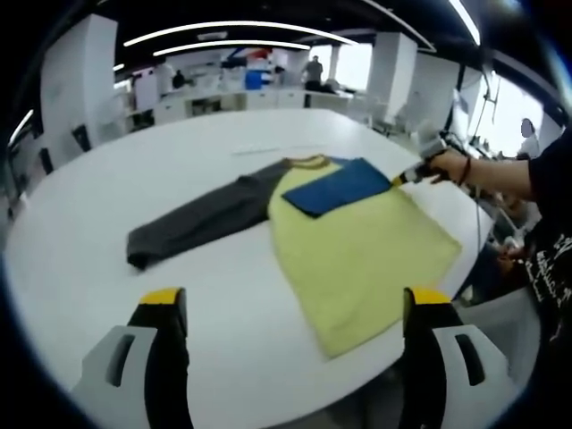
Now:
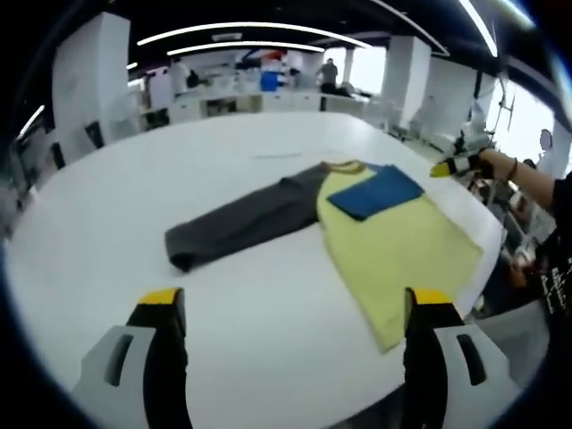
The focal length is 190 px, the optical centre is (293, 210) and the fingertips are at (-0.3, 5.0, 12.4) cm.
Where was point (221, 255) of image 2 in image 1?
[174, 253]
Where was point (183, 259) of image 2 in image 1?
[139, 258]
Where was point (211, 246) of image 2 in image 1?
[164, 245]
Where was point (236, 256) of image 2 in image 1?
[188, 255]
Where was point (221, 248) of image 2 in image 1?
[174, 246]
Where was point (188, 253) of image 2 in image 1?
[144, 252]
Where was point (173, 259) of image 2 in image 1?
[130, 258]
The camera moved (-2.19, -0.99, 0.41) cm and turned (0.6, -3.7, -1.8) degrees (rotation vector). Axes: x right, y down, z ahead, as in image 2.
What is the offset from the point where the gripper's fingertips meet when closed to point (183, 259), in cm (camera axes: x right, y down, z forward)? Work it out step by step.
In image 1: (139, 258)
Lens distortion: too large to triangulate
Depth by eye: about 22.9 cm
Right of the camera: about -15.4 cm
Down from the camera: about 6.9 cm
From the fingertips = (right, down, depth) - fingertips = (-15.4, 6.9, 22.9) - (-0.3, 5.0, 12.4) = (-15.1, 1.9, 10.5) cm
Would closing now pinch that exact spot? no
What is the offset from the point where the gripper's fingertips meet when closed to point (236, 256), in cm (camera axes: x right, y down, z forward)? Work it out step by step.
In image 1: (188, 255)
Lens distortion: too large to triangulate
Depth by eye: about 26.5 cm
Right of the camera: about -8.4 cm
Down from the camera: about 6.8 cm
From the fingertips = (right, down, depth) - fingertips = (-8.4, 6.8, 26.5) - (-0.3, 5.0, 12.4) = (-8.1, 1.8, 14.1) cm
Would closing now pinch that exact spot? no
